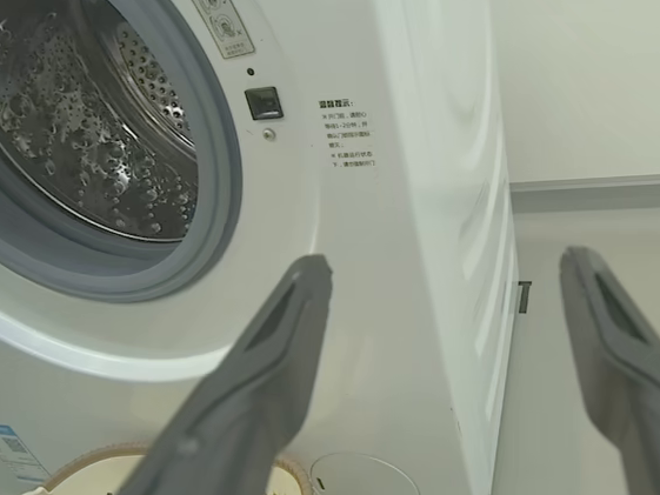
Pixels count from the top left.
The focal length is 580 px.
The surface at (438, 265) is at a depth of 43 cm.
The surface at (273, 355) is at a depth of 9 cm.
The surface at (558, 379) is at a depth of 72 cm.
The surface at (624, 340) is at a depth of 8 cm.
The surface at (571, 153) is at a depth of 96 cm.
